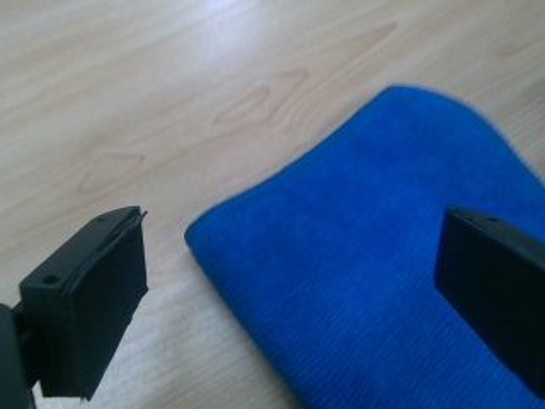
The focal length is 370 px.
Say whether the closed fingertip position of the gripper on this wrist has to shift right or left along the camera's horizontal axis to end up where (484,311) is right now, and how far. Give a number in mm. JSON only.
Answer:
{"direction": "right", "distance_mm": 39}

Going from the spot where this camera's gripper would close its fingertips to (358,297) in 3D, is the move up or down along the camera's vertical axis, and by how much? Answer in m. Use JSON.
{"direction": "down", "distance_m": 0.029}

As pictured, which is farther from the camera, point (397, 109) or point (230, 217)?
point (397, 109)

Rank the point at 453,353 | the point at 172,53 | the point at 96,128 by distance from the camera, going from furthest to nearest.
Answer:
the point at 172,53, the point at 96,128, the point at 453,353

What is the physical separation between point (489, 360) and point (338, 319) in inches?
2.26

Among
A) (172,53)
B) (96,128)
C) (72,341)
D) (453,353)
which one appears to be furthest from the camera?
(172,53)

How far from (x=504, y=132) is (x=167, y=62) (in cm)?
18.2

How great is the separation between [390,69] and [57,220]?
0.188 meters

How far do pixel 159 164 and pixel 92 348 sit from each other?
11.2 cm

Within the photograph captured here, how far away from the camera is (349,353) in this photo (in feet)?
0.444

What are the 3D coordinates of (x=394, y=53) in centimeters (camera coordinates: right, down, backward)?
(7.0, -8.7, -21.7)

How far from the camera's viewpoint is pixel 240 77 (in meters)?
0.196

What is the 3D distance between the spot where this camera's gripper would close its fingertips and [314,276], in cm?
4.1

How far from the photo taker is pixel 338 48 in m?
0.214

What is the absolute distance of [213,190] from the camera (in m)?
0.165

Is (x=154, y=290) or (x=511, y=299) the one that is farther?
(x=154, y=290)

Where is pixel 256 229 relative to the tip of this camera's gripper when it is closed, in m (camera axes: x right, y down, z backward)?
(-0.010, 0.002, -0.036)

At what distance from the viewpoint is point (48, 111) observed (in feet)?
0.567

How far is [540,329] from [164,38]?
0.207 meters

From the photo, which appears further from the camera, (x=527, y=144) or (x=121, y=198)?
(x=527, y=144)

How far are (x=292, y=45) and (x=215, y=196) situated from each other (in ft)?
0.346

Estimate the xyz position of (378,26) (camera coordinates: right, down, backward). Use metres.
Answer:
(0.064, -0.108, -0.226)

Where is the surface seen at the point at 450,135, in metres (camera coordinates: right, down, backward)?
(0.084, -0.033, -0.180)

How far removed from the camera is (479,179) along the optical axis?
6.89 inches

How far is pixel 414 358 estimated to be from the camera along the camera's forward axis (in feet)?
0.453

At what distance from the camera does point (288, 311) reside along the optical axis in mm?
139

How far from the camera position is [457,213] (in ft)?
0.276
